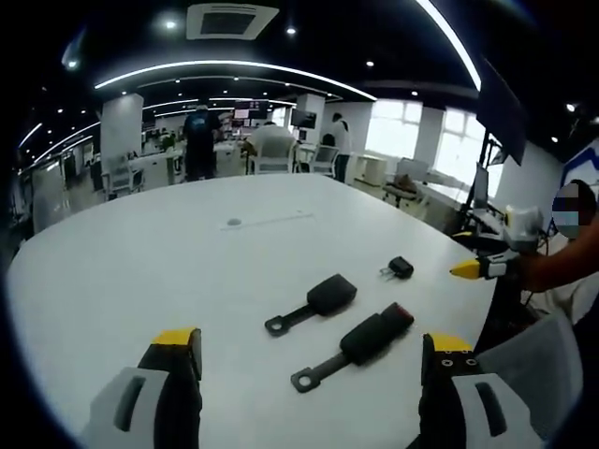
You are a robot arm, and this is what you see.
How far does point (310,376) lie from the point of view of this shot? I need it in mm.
roughly 201 mm
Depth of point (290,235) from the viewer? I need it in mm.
roughly 493 mm
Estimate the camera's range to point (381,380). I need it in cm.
roughly 20.0 cm
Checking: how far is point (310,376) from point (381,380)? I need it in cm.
roughly 9.4 cm
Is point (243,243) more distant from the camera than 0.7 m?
no
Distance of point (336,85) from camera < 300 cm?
no
